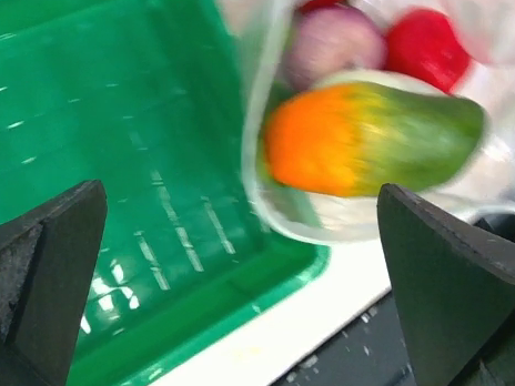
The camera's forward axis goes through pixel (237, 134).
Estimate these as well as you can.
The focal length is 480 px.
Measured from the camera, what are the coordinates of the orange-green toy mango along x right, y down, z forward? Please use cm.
[6.5, 0.4, 23.7]
